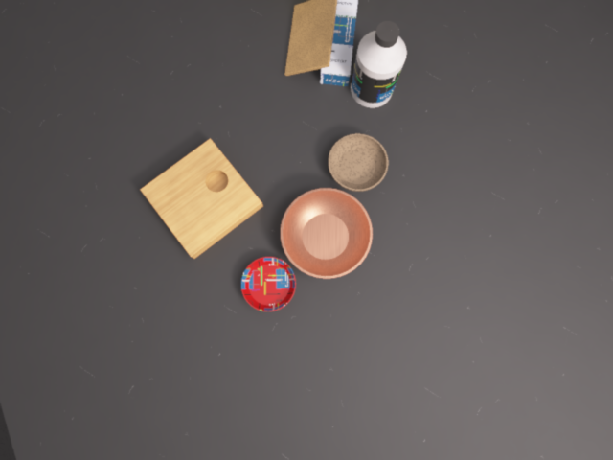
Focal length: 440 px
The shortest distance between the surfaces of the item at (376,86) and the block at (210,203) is 22 cm.
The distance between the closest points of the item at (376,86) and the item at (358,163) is 6 cm.
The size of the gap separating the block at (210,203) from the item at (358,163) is 11 cm.
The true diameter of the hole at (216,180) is 3 cm.
